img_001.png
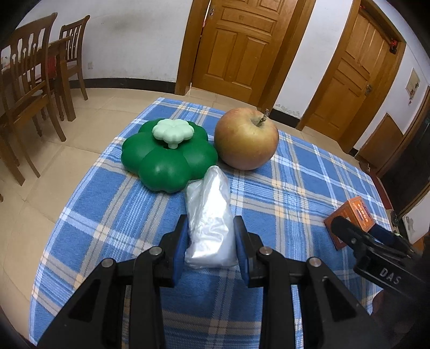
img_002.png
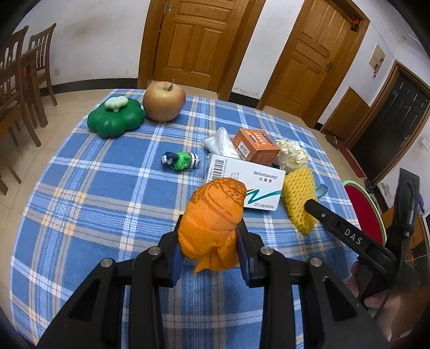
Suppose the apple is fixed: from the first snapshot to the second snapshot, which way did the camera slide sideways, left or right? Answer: Right
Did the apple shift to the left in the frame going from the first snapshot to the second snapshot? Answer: Yes
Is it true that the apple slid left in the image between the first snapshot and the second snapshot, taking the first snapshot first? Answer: Yes
